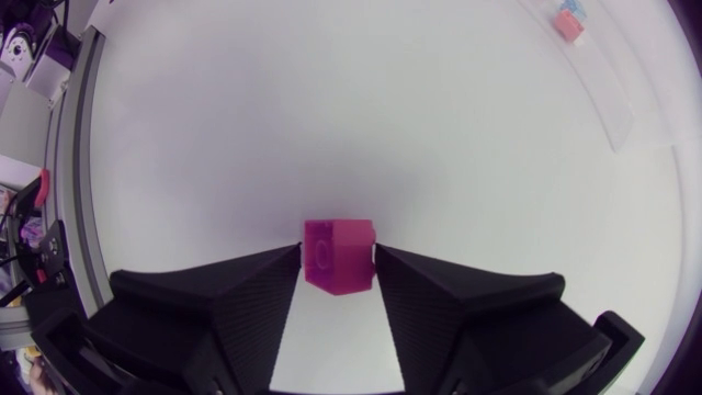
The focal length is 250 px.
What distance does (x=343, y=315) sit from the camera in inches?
4.84

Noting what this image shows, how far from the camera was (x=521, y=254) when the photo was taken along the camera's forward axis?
0.124 metres

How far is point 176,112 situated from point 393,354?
215 mm

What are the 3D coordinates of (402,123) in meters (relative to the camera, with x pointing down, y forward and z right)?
(-0.036, 0.139, 0.035)

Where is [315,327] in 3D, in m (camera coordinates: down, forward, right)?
(0.079, 0.122, -0.014)

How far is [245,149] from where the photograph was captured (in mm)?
140

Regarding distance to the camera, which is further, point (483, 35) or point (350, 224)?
point (483, 35)

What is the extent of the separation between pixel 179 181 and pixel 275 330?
0.378 feet

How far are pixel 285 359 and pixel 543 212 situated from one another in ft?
0.622

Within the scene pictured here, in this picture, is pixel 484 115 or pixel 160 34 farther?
pixel 160 34

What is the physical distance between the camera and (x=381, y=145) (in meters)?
0.137

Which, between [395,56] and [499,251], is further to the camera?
[395,56]

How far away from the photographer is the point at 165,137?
145 mm

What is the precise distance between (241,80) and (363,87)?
0.081 metres

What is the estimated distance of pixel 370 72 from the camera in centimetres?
14.5

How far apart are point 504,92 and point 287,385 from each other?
0.243 m

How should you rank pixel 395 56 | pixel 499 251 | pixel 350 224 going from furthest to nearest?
pixel 395 56, pixel 499 251, pixel 350 224

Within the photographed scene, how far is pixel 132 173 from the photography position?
142 millimetres

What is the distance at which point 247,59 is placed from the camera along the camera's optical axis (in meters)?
0.151

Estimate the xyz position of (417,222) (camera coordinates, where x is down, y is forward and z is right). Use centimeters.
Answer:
(2.0, 13.0, 4.1)

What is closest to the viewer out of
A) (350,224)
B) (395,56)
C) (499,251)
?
(350,224)

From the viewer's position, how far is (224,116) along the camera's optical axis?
14.4 centimetres

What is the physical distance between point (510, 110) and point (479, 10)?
0.104 m
